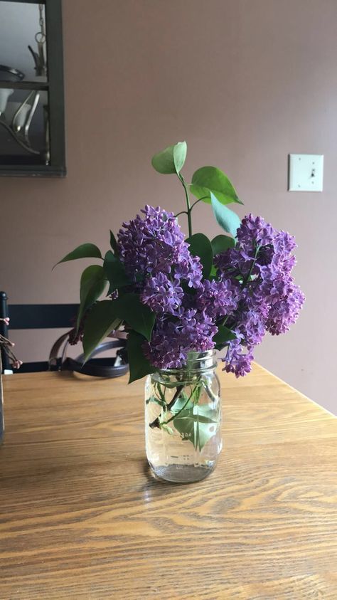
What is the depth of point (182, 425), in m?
0.536
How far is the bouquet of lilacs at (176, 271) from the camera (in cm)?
49.4
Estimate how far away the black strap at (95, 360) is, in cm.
96.0
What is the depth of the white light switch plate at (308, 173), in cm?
152.1
